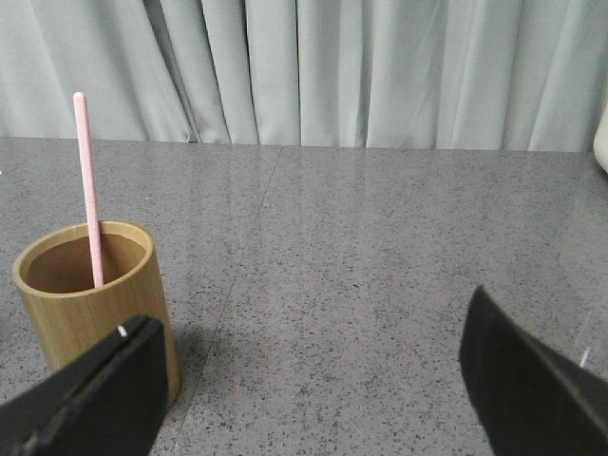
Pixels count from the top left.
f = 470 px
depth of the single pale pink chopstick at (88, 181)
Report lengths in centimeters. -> Maybe 31.9cm.
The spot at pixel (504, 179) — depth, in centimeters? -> Roughly 66.7cm from the viewpoint.
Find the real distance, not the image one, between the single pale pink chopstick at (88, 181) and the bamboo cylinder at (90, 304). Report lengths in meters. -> It's about 0.093m.
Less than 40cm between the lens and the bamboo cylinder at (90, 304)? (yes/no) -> yes
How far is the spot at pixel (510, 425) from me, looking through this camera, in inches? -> 3.6in from the camera.
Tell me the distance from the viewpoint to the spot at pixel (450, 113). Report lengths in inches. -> Estimated at 29.0in.
